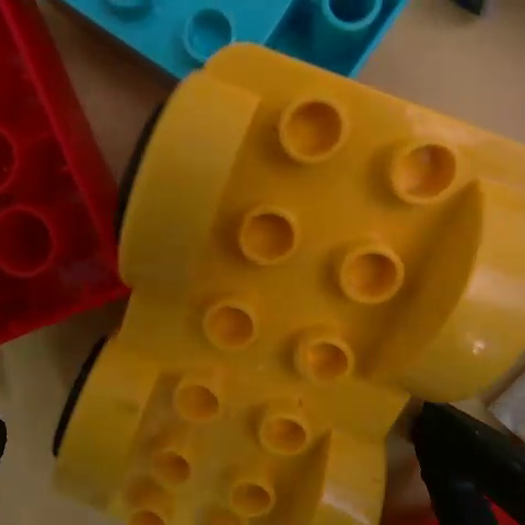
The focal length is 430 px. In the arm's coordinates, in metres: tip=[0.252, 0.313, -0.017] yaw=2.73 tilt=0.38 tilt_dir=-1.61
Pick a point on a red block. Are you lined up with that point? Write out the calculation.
Red block: pixel (10, 164)
Going straight down, the gripper lands at: (206, 421)
Gap right in the picture ≈ -0.035 m
Gap up in the picture ≈ 0.055 m
Picture right, in the arm's axes = (cos(yaw), sin(yaw)) = (cos(2.73), sin(2.73)) = (-0.916, 0.400)
Picture up, in the arm's axes = (-sin(yaw), cos(yaw)) = (-0.400, -0.916)
Move = gap right × picture right + gap up × picture up = -0.035 × (-0.916, 0.400) + 0.055 × (-0.400, -0.916) = (0.010, -0.064) m
Goal = tip + move = (0.252, 0.313) + (0.010, -0.064) = (0.262, 0.249) m
Distance to move = √(0.010² + (-0.064)²) = 0.065 m
Lined up (within 0.02 m)? 0.065 ≥ 0.02, so no
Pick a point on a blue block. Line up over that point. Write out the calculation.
Blue block: pixel (206, 26)
Going straight down, the gripper lands at: (206, 421)
Gap right in the picture ≈ 0.003 m
Gap up in the picture ≈ 0.076 m
Picture right, in the arm's axes = (cos(yaw), sin(yaw)) = (cos(2.73), sin(2.73)) = (-0.916, 0.400)
Picture up, in the arm's axes = (-sin(yaw), cos(yaw)) = (-0.400, -0.916)
Move = gap right × picture right + gap up × picture up = 0.003 × (-0.916, 0.400) + 0.076 × (-0.400, -0.916) = (-0.033, -0.068) m
Goal = tip + move = (0.252, 0.313) + (-0.033, -0.068) = (0.219, 0.245) m
Distance to move = √((-0.033)² + (-0.068)²) = 0.076 m
Lined up before moving (within 0.02 m)? 0.076 ≥ 0.02, so no
